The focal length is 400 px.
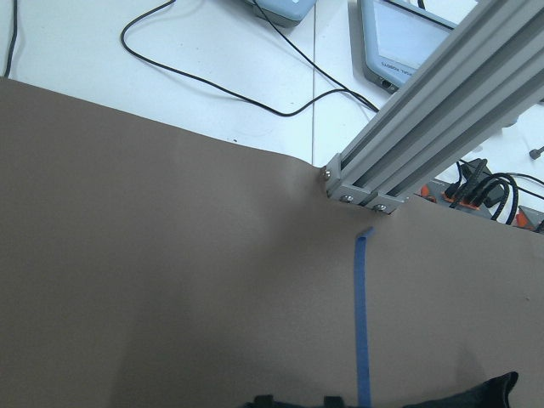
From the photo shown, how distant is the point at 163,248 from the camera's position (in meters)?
0.301

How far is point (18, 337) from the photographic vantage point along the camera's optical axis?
0.774ft

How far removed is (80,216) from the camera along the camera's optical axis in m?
0.286

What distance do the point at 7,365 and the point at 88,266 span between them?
0.238 feet

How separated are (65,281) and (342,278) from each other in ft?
0.734

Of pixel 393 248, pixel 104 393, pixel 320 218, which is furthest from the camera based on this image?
pixel 393 248

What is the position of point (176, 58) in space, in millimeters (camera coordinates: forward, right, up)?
(557, -135, 209)

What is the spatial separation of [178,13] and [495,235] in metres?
0.543

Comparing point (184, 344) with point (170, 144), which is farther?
point (170, 144)

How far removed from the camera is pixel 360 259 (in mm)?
379

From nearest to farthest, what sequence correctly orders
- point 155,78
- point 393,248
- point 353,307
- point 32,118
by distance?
point 32,118
point 353,307
point 393,248
point 155,78

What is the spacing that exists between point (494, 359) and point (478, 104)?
0.887 feet

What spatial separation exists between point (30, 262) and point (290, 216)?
0.207m

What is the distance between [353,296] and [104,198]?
0.225 metres

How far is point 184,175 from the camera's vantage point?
34.1 cm

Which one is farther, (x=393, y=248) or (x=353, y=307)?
(x=393, y=248)

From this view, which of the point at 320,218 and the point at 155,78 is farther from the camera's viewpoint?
the point at 155,78

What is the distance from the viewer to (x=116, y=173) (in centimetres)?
31.4

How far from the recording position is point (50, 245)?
10.54 inches

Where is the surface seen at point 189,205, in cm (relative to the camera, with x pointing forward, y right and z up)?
(32.9, -6.9, 0.1)

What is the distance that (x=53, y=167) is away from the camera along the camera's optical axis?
296mm

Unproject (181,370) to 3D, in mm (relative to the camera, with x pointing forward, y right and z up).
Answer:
(265, -61, -110)

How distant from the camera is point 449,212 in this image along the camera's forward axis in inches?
18.83
